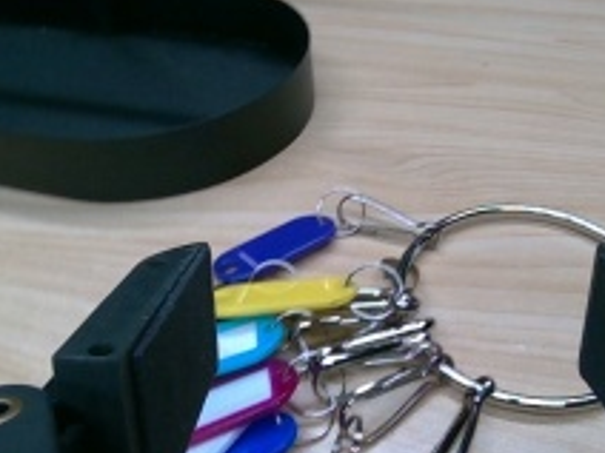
1. How far is the surface at [235, 254] to the surface at [375, 326] in cm? Return JSON.
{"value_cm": 5.9}
2. What's the depth to the surface at [423, 138] in cm? Return JSON.
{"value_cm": 27.4}
3. closer one? the surface at [241, 346] / the surface at [263, 29]
Return JSON.
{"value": "surface at [241, 346]"}
4. Tell me the distance from the camera to the surface at [41, 434]. [cm] Return JSON.
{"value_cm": 6.4}
5. how far away is the surface at [124, 203] from the camera in this shot
[cm] Return JSON.
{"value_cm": 25.3}
6. The surface at [375, 326] is less than 40 cm from camera, true? Return JSON.
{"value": true}
7. what depth is the surface at [235, 254] at
[cm] Return JSON.
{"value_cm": 21.7}
